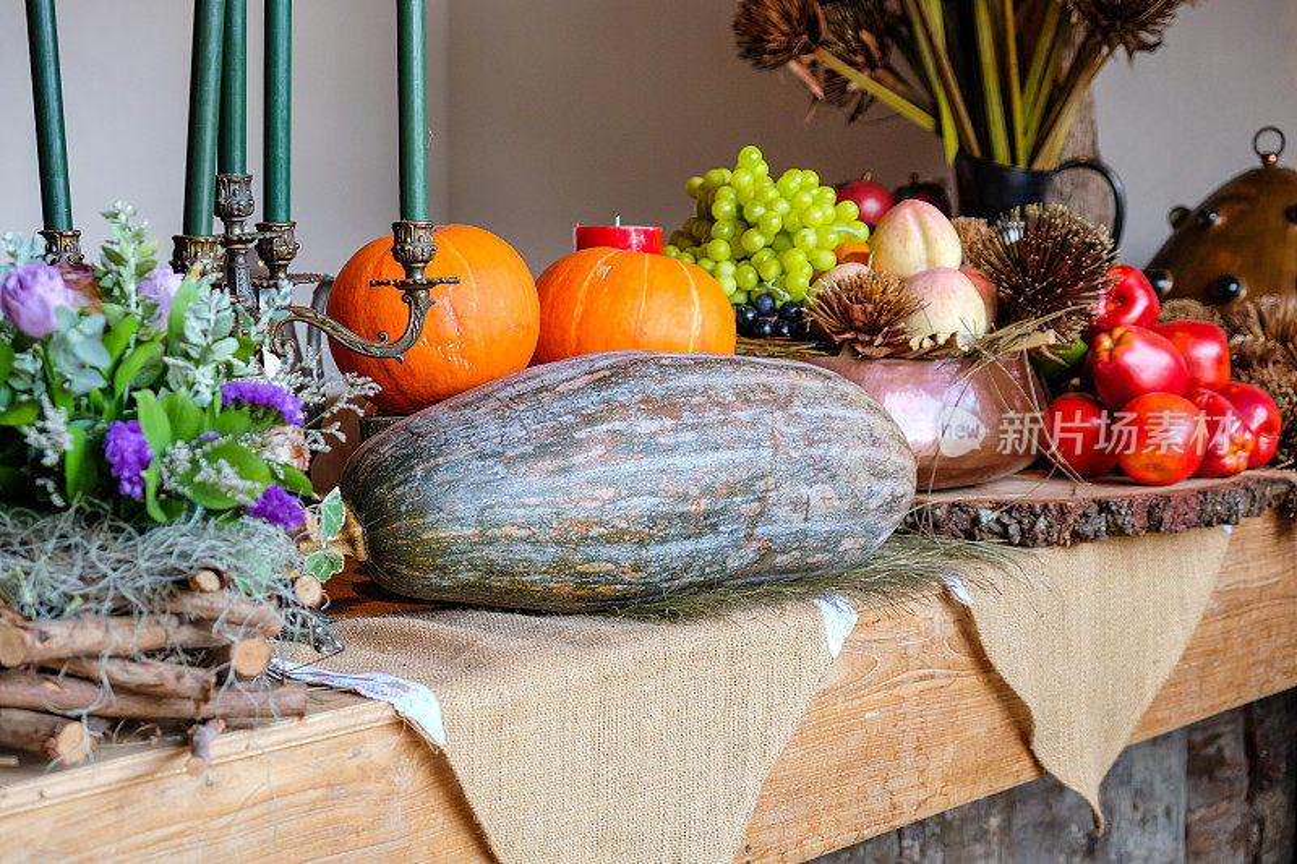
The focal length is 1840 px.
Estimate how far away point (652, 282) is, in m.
1.54
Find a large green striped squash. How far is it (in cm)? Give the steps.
Pixel: (628, 483)
Opposite edges: (351, 503), (910, 459)
Span in pixels = sqrt((910 - 351)^2 + (503 - 459)^2) = 561 px
Real span ≈ 39.6 cm
Depth = focal length * real span / span in pixels = 1840 * 39.6 / 561 = 129.9 cm
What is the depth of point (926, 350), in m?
1.59
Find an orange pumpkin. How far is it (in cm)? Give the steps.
Pixel: (453, 323)
Opposite edges: (329, 341), (537, 299)
Span in pixels = sqrt((537 - 329)^2 + (341 - 299)^2) = 212 px
Real span ≈ 17.4 cm
Depth = focal length * real span / span in pixels = 1840 * 17.4 / 212 = 151.0 cm
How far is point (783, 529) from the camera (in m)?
1.33
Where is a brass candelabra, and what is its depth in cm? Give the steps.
Pixel: (279, 268)
Opposite edges: (65, 232), (425, 310)
Span in pixels = sqrt((425 - 65)^2 + (310 - 232)^2) = 368 px
Real span ≈ 23.4 cm
Depth = focal length * real span / span in pixels = 1840 * 23.4 / 368 = 117.0 cm
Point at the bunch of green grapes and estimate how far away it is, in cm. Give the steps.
Pixel: (764, 229)
Opposite edges: (673, 232), (868, 232)
Span in pixels = 868 - 673 = 195 px
Real span ≈ 18.8 cm
Depth = focal length * real span / span in pixels = 1840 * 18.8 / 195 = 177.4 cm
